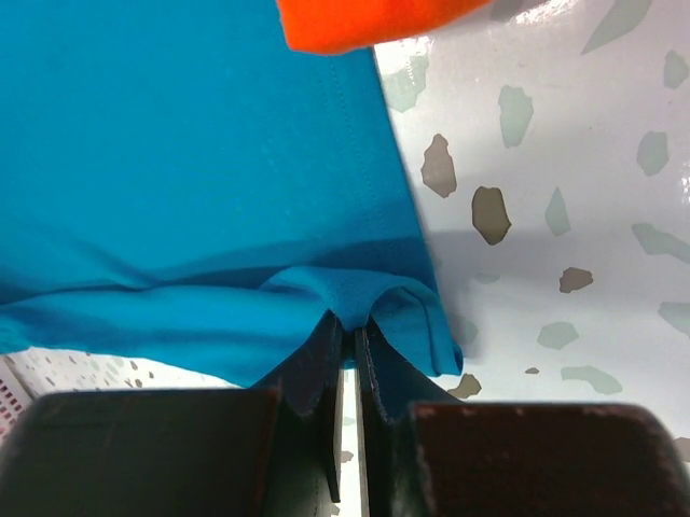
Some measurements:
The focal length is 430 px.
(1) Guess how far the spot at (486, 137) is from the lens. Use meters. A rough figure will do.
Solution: Close to 0.13 m.
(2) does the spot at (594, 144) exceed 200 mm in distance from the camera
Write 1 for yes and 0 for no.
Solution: 0
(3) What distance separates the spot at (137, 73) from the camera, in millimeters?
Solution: Close to 187 mm.
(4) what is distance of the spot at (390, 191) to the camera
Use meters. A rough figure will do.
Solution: Approximately 0.15 m.
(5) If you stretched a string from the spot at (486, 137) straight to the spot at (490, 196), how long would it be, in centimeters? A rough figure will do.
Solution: Best guess: 2 cm.
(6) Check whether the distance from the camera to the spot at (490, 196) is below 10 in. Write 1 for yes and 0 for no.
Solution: 1
